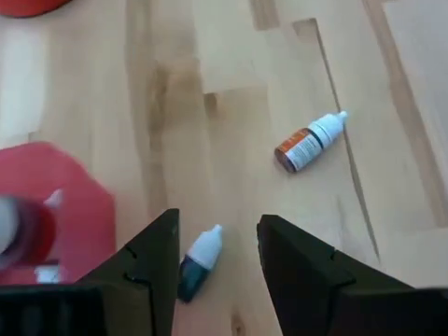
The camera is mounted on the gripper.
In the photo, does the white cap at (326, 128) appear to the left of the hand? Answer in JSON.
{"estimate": false}
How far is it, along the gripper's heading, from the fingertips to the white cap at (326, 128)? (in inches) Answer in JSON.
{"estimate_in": 3.2}
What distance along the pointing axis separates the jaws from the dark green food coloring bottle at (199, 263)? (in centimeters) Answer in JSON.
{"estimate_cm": 5.2}
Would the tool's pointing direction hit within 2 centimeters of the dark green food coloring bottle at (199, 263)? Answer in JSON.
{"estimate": false}
